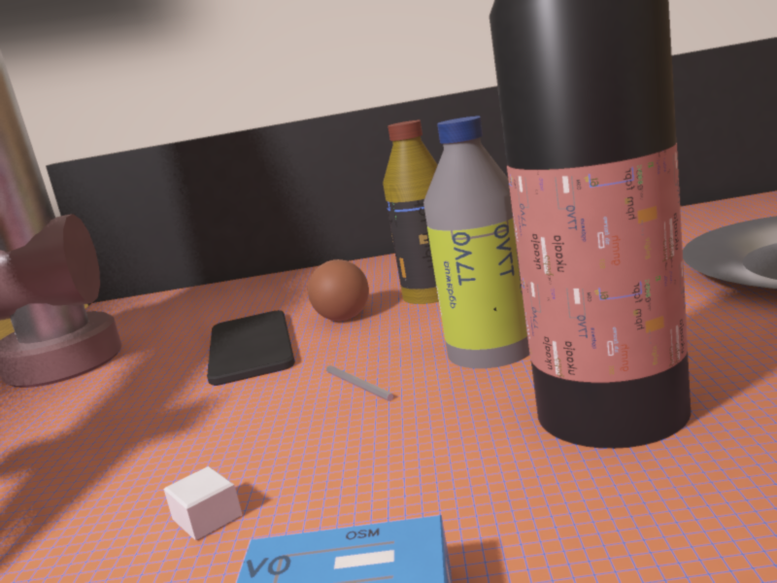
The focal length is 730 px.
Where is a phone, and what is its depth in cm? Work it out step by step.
Pixel: (249, 348)
Edges: (209, 356), (289, 338)
Size in the image = √((289 - 209)² + (356 - 338)²) = 82 px
Real size ≈ 6.9 cm
Depth = focal length × real size / size in the image = 730 × 6.9 / 82 = 61.4 cm
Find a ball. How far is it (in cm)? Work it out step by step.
Pixel: (338, 290)
Edges: (338, 259), (338, 320)
Size in the image = 320 - 259 = 61 px
Real size ≈ 5.5 cm
Depth = focal length × real size / size in the image = 730 × 5.5 / 61 = 65.8 cm
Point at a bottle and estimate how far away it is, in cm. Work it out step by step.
Pixel: (475, 252)
Edges: (457, 119), (488, 368)
Size in the image = √((488 - 457)² + (368 - 119)²) = 251 px
Real size ≈ 17.6 cm
Depth = focal length × real size / size in the image = 730 × 17.6 / 251 = 51.2 cm
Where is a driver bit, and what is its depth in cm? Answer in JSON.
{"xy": [360, 383], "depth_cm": 52.9}
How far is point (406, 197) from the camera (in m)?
0.662
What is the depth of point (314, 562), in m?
0.303
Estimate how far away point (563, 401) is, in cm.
40.6
